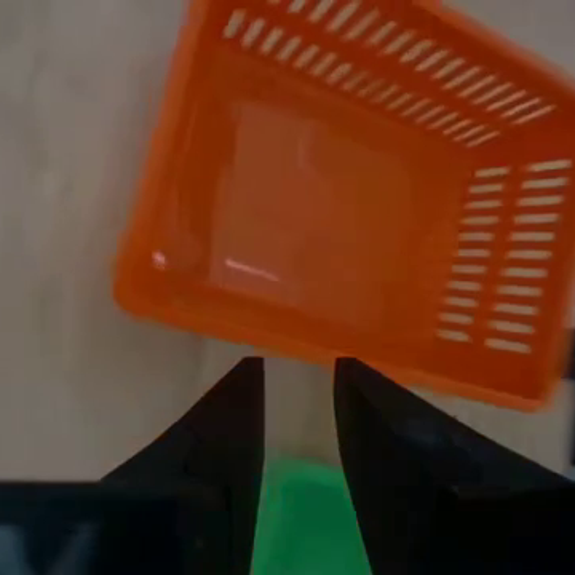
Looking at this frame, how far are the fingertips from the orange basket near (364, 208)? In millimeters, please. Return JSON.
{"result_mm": 128}

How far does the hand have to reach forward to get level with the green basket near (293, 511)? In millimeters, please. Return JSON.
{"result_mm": 74}

